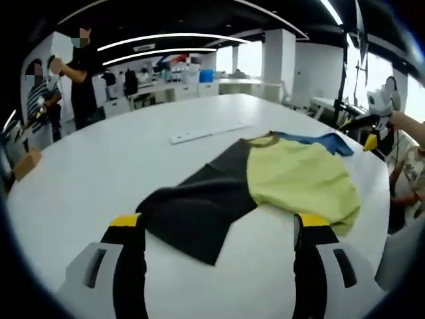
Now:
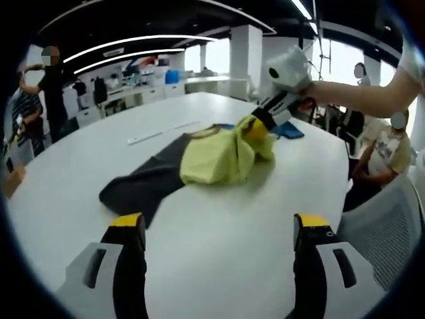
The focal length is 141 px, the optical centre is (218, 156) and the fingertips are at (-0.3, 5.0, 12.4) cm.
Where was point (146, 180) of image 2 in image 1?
[204, 197]
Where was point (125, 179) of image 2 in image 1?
[173, 192]
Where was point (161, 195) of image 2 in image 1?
[229, 220]
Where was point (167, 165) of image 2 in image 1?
[229, 179]
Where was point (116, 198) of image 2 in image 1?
[163, 220]
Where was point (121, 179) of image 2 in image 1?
[167, 192]
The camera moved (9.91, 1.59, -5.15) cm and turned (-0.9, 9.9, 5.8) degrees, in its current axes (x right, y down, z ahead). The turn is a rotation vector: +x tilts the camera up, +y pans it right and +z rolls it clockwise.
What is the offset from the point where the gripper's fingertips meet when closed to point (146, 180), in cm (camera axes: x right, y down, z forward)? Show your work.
Match in image 1: (204, 197)
Lens distortion: too large to triangulate
Depth by eye ~ 26.6 cm
Right of the camera ~ -15.1 cm
Down from the camera ~ 5.0 cm
Offset = (right, down, depth) - fingertips = (-15.1, 5.0, 26.6) - (-0.3, 5.0, 12.4) = (-14.8, 0.0, 14.2) cm
Between the fingers? no
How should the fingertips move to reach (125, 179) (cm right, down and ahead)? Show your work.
Match in image 1: (173, 192)
Lens distortion: too large to triangulate
Depth by eye ~ 25.6 cm
Right of the camera ~ -20.2 cm
Down from the camera ~ 4.9 cm
Offset = (right, down, depth) - fingertips = (-20.2, 4.9, 25.6) - (-0.3, 5.0, 12.4) = (-19.9, -0.1, 13.2) cm
Between the fingers? no
